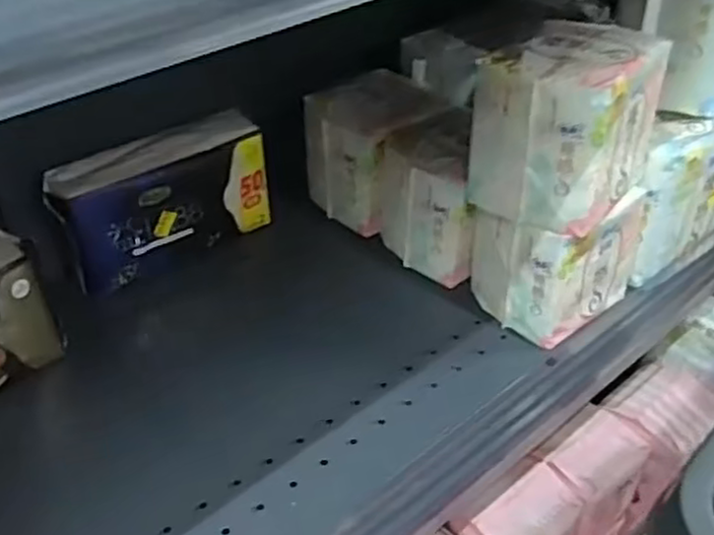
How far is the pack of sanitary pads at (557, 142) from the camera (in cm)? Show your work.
Endpoints: (569, 21), (569, 235)
Physical span ≈ 14.0 cm
Span in the image = 235 - 21 = 214 px
Focal length ≈ 710 px
Depth = focal length * physical span / span in the image = 710 * 14.0 / 214 = 46.4 cm
